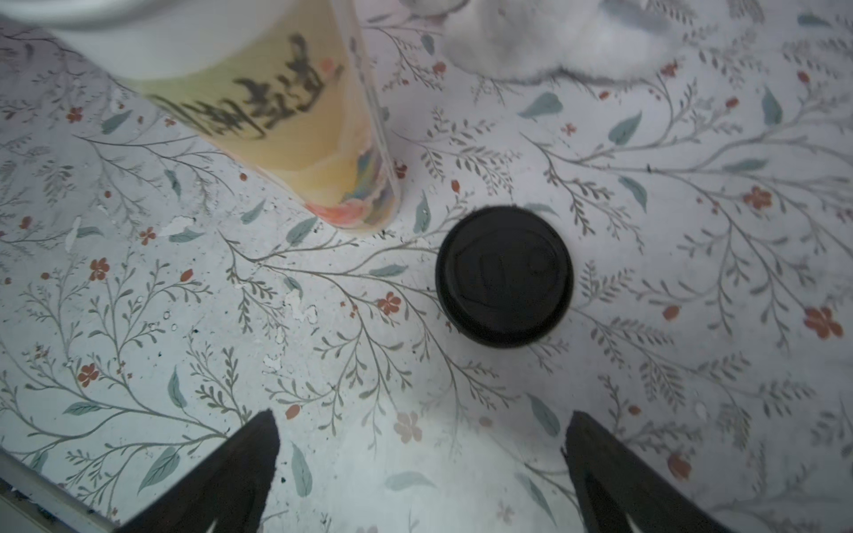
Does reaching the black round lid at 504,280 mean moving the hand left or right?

Right

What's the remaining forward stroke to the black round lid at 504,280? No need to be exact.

Approximately 10 cm

